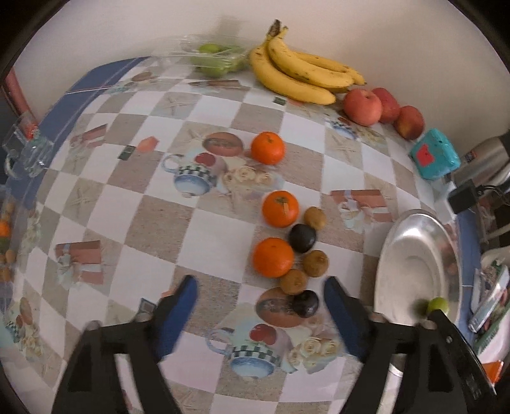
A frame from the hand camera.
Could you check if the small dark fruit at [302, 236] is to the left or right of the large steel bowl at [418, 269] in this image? left
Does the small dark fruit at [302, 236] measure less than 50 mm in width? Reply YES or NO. YES
